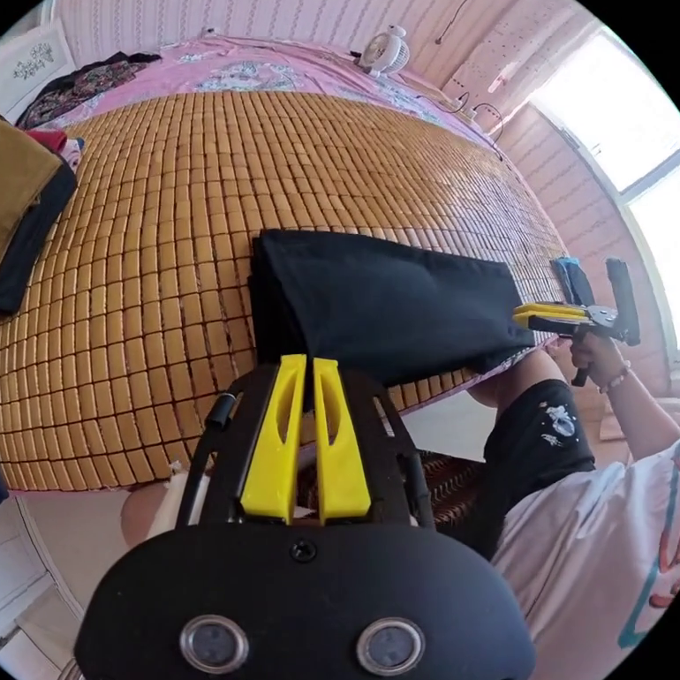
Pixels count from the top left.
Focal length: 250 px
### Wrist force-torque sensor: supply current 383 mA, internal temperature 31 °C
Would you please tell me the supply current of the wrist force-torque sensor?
It is 383 mA.

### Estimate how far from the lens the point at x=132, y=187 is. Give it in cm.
28.1

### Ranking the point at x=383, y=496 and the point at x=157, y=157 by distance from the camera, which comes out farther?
point at x=157, y=157

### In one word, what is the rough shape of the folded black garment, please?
Rectangular

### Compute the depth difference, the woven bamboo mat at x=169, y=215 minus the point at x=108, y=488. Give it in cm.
11.3

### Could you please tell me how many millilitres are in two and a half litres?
There are 2,500 millilitres in two and a half litres.

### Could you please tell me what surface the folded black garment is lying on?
It is lying on a tan tiled mat spread over a bed.

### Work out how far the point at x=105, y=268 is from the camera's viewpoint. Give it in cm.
23.6

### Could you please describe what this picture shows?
A person holding grippers with yellow fingers sits beside a bed covered by a tan tiled mat, with a folded black garment in front of them and more clothes to the left.

